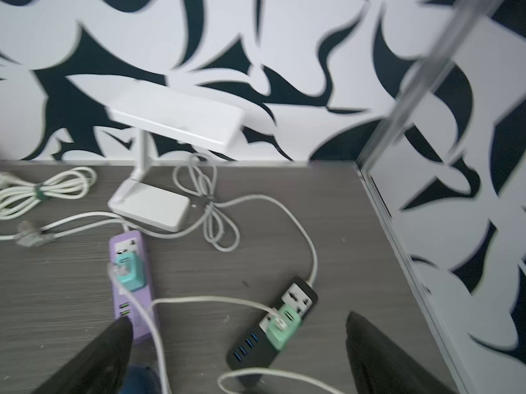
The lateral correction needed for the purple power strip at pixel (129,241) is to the left.
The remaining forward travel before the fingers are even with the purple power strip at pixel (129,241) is 0.244m.
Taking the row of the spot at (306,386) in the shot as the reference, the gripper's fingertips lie above it.
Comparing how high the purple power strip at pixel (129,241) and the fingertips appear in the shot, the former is higher.
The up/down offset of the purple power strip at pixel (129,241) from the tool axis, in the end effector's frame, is 0.142m down.
